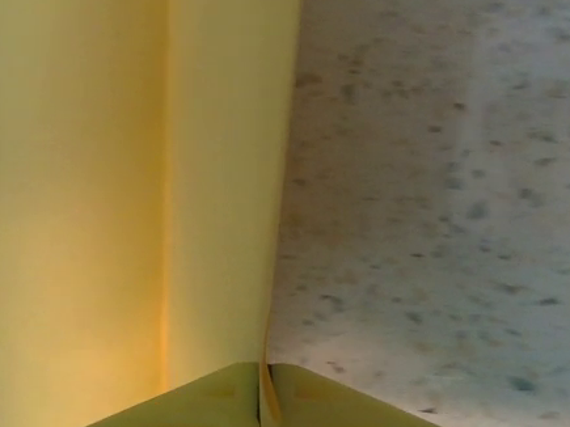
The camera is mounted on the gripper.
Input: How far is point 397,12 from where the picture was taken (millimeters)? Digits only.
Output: 104
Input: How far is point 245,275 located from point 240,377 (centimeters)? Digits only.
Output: 4.8
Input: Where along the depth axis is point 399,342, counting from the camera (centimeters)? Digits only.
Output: 11.3
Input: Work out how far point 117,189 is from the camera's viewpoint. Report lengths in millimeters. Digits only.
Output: 147
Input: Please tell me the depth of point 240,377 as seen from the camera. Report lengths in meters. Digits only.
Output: 0.082
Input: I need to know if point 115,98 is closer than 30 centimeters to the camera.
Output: yes
